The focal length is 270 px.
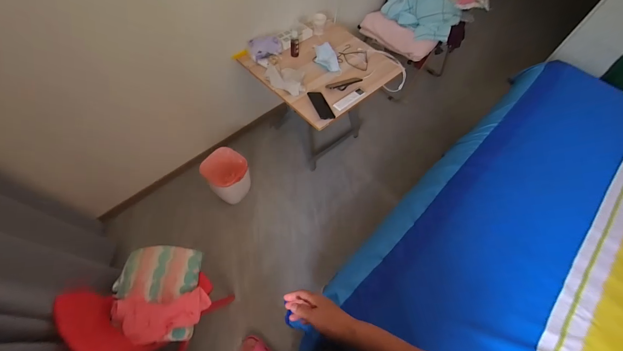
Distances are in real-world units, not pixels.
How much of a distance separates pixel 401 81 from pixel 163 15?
1.170m

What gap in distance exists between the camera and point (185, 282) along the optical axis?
105.4 centimetres

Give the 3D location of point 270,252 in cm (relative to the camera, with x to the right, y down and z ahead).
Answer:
(-21.8, 40.5, 143.8)

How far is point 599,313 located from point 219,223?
1504mm

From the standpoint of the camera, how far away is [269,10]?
55.89 inches

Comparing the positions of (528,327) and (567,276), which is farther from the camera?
(567,276)

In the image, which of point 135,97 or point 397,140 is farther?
point 397,140

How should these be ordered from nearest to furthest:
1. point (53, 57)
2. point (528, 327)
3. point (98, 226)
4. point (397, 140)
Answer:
point (528, 327), point (53, 57), point (98, 226), point (397, 140)

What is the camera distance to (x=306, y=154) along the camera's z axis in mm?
1684

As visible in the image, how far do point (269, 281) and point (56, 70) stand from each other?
128.6 centimetres

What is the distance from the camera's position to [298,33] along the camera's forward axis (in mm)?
1379

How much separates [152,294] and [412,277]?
946mm

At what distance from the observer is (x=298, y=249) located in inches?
56.83

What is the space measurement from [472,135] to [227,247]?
49.80 inches

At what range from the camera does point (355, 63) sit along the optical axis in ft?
4.519

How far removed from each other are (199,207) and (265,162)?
1.452 ft

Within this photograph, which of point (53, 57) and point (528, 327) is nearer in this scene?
point (528, 327)

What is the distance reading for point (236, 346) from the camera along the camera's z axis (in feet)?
4.021

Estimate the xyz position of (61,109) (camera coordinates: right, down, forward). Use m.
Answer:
(-1.060, -0.281, 1.152)

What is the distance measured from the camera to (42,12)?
3.257 feet

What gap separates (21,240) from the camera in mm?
862

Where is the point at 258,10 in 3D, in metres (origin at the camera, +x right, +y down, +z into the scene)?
(-0.277, -0.858, 1.416)

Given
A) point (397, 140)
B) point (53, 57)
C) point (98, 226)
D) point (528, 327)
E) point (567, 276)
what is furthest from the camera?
point (397, 140)
